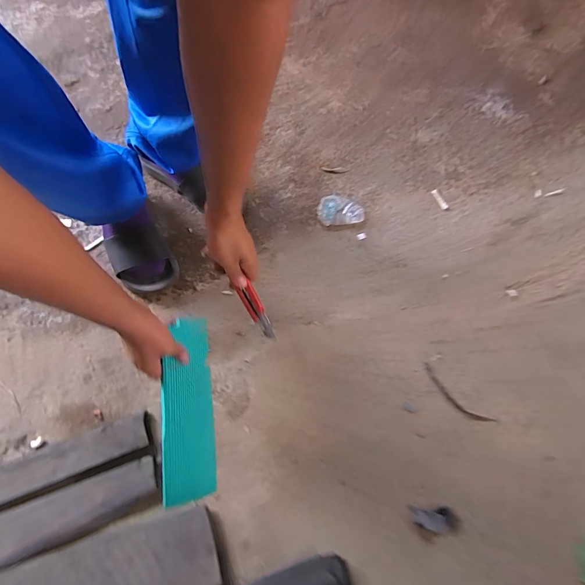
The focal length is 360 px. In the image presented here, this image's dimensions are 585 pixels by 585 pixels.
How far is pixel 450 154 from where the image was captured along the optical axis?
2.813ft

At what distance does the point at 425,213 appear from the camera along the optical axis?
830mm

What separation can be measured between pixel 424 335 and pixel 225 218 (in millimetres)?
475

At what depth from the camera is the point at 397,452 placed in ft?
2.106

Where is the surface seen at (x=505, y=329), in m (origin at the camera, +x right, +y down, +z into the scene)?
(0.427, 0.074, 0.715)

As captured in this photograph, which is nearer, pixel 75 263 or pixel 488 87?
pixel 75 263

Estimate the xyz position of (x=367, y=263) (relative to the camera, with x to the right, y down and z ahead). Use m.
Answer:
(0.162, -0.063, 0.767)

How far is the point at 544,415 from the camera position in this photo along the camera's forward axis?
658 millimetres

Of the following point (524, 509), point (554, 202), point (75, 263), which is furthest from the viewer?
point (554, 202)

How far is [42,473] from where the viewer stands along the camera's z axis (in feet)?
2.013

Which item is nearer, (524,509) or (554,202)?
(524,509)

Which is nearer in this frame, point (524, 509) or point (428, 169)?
point (524, 509)

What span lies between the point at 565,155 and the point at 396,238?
0.482 metres

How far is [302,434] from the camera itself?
65.6cm

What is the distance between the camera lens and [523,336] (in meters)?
0.709

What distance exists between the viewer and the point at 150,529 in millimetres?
585

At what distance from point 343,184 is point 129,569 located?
2.751 ft

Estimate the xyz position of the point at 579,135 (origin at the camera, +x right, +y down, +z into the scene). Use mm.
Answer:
(703, -384, 872)

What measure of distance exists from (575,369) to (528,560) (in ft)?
1.125

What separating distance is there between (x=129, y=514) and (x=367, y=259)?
2.119 ft

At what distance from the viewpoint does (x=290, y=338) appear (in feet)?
2.354

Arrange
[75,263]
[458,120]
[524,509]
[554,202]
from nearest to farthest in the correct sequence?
1. [75,263]
2. [524,509]
3. [554,202]
4. [458,120]

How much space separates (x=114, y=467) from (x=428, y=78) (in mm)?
1140
